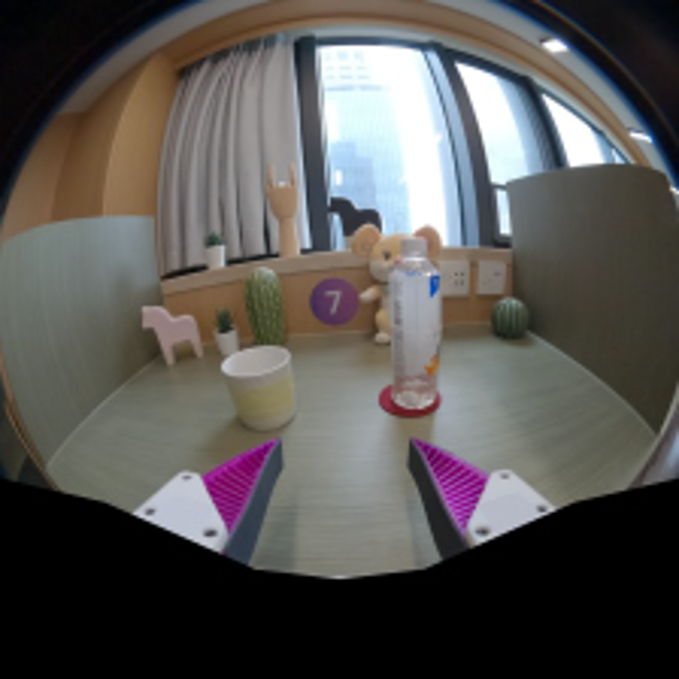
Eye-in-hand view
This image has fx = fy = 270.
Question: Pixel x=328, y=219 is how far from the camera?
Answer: 1031 mm or so.

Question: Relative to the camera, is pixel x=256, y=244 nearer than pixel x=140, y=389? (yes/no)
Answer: no

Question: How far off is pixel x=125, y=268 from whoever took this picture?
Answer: 461 mm, roughly.

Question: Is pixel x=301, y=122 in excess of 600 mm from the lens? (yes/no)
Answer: yes

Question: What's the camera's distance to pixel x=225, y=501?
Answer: About 83 mm.

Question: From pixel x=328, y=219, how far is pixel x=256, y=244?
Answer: They're about 346 mm apart.

